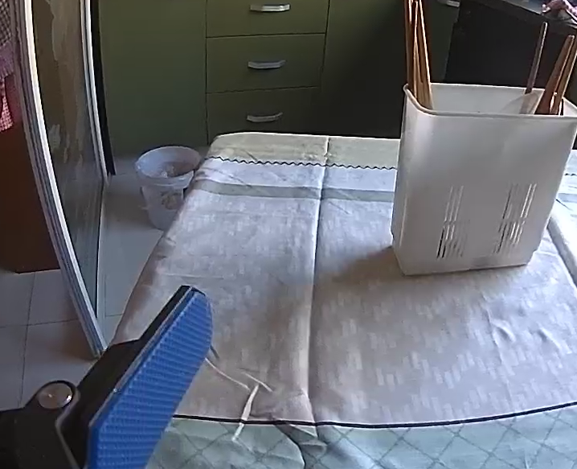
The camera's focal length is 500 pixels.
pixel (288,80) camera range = 1.86 m
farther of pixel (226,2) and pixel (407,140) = Pixel (226,2)
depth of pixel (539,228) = 0.40 m
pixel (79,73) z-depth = 1.41 m
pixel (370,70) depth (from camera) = 1.92 m
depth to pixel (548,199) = 0.38 m
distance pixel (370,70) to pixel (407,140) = 1.68 m
